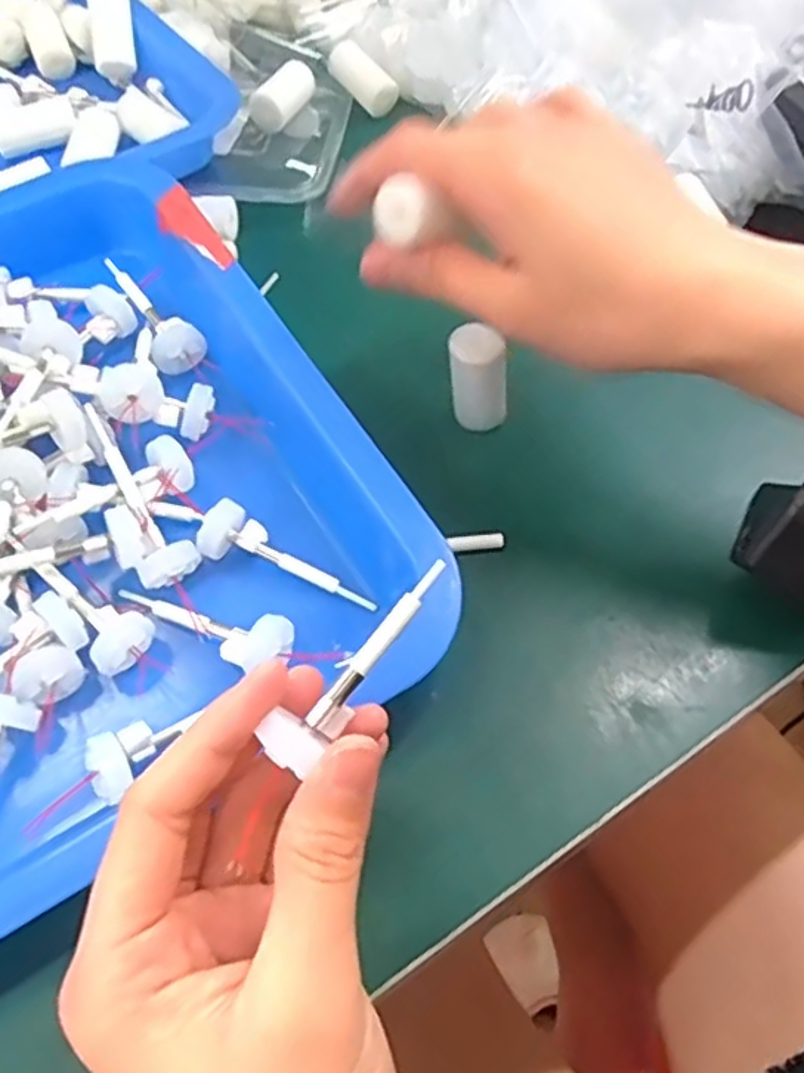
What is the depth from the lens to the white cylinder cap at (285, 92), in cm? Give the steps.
Opposite edges: (254, 123), (311, 70)
Real span across the line of sight ≈ 4.0 cm
Span in pixels = √((311 − 254)² + (123 − 70)²) = 78 px
Focal length ≈ 830 px
Distance from the camera = focal length × real span ÷ span in pixels = 830 × 4.0 ÷ 78 = 42.6 cm
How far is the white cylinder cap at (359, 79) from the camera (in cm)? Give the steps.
Opposite edges: (332, 48), (392, 109)
Real span across the line of sight ≈ 4.7 cm
Span in pixels = √((392 − 332)² + (109 − 48)²) = 86 px
Distance from the camera = focal length × real span ÷ span in pixels = 830 × 4.7 ÷ 86 = 45.4 cm
